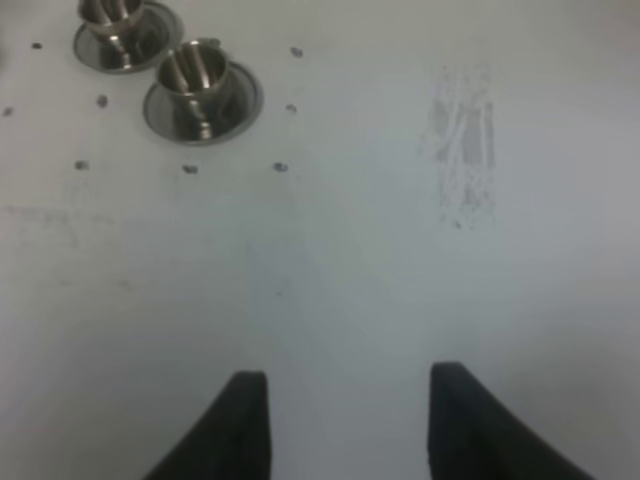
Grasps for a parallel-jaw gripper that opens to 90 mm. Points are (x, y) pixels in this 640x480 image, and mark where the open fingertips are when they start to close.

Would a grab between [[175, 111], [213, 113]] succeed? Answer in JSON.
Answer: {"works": false, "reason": "too_narrow"}

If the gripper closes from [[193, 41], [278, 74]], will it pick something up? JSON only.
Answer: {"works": false, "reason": "misses"}

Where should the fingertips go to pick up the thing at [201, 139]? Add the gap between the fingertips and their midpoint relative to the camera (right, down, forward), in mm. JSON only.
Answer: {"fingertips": [[141, 110], [248, 115]], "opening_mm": 90, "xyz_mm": [-99, -105, 486]}

